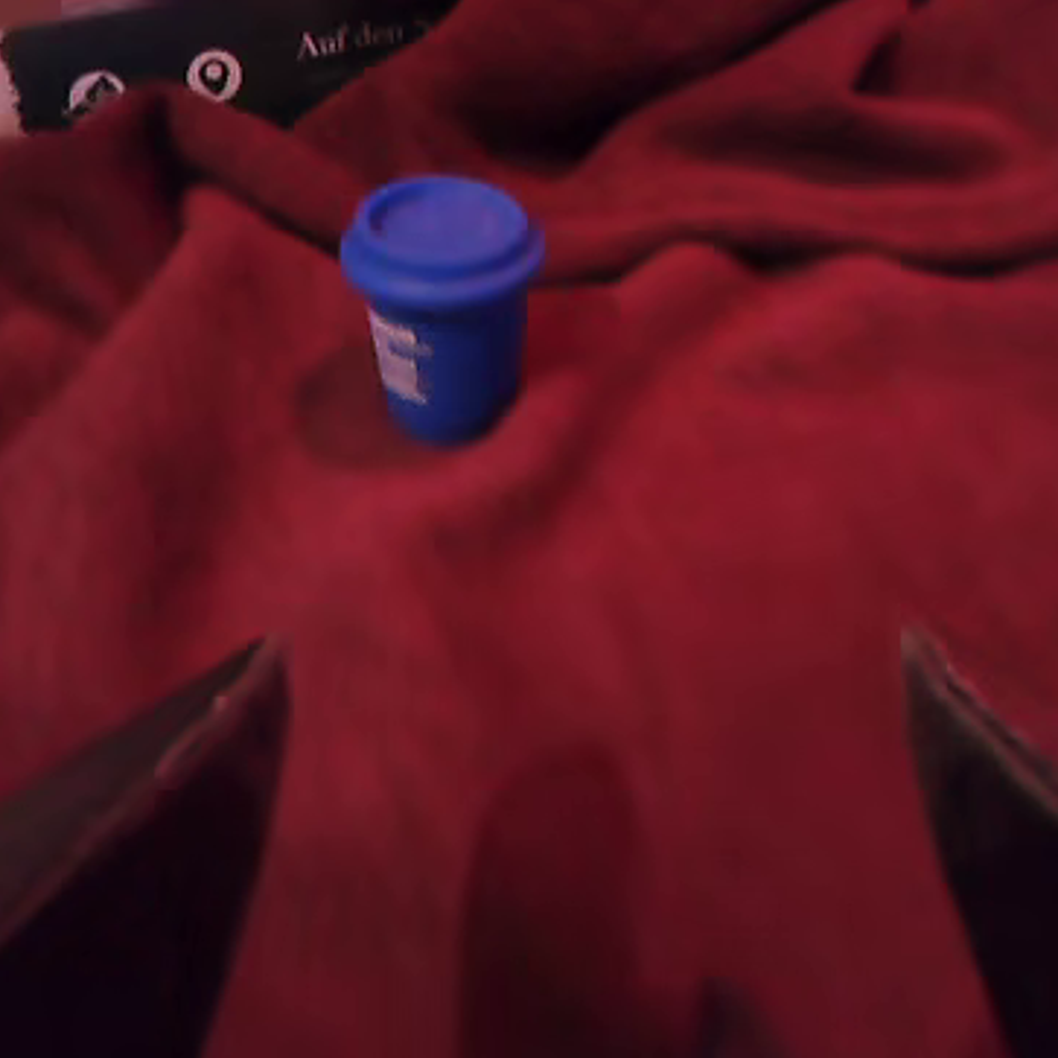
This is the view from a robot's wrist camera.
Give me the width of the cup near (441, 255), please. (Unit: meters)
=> Just about 0.03 meters.
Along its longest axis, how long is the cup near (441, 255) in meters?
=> Around 0.05 meters long.
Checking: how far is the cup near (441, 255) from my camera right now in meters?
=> About 0.22 meters from the camera.
